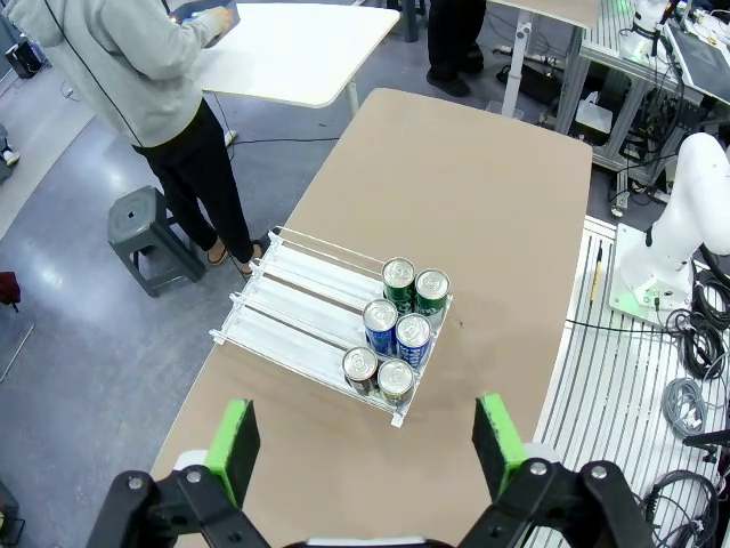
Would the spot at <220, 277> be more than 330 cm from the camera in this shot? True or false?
False
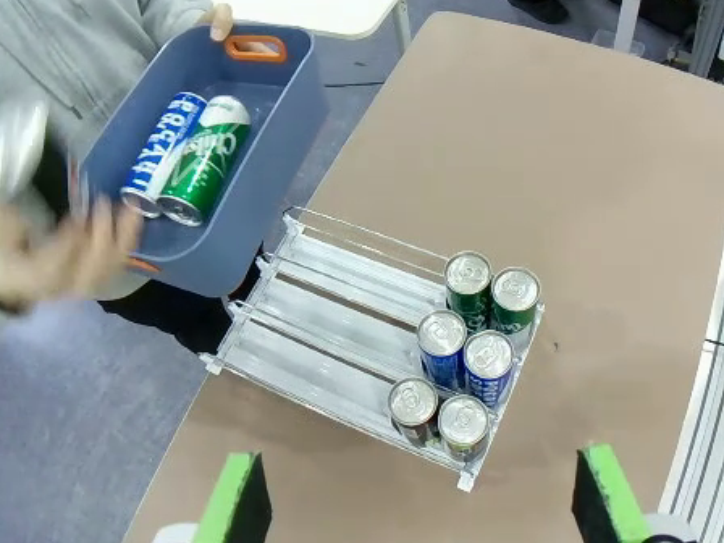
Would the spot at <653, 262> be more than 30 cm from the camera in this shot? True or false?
True
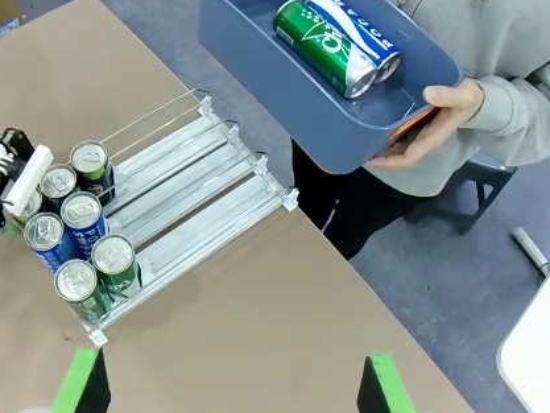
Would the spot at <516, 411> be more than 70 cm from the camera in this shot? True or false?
True
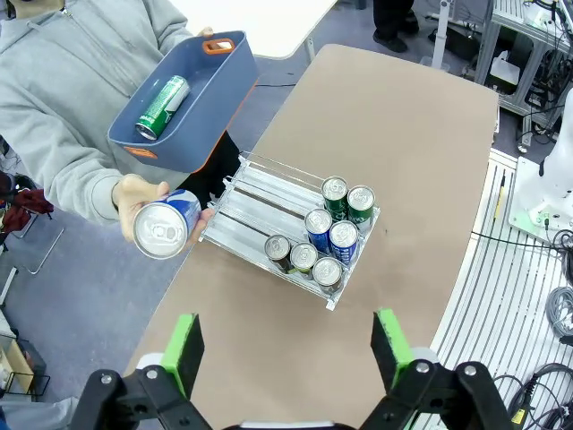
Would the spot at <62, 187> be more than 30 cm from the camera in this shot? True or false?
True
